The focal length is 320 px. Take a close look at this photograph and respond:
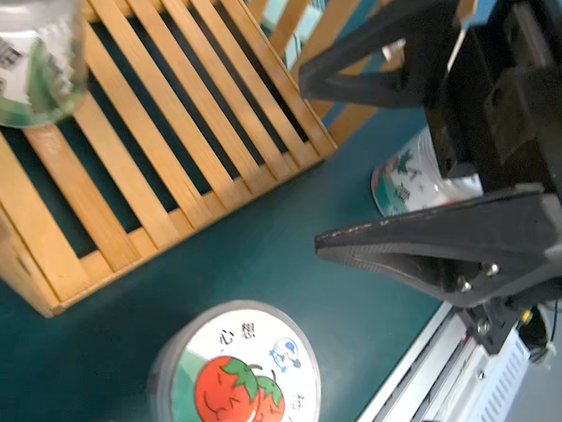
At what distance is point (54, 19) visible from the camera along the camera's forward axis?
0.164m

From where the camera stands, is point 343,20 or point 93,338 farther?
point 343,20

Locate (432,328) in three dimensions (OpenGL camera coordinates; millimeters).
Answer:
(157, -116, -329)

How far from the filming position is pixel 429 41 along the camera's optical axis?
0.567ft

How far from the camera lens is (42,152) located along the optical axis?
20.4 cm

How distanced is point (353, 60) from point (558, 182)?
104mm

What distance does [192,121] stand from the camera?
0.885 ft

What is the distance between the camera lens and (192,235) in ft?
0.814

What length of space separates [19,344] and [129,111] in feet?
0.537

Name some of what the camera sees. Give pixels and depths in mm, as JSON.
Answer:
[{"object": "shelf", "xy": [163, 136], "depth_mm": 266}, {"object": "tomato lid", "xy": [237, 397], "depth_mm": 142}]

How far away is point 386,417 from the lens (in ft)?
0.873

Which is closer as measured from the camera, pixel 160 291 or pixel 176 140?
pixel 160 291

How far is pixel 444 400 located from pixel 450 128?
252mm

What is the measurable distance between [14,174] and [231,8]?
0.840 feet

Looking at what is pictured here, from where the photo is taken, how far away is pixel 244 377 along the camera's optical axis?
0.482 ft

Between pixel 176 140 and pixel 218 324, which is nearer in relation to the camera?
pixel 218 324

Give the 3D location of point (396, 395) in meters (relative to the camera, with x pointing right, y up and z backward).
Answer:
(0.105, -0.158, -0.281)

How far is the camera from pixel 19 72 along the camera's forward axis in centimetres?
17.3
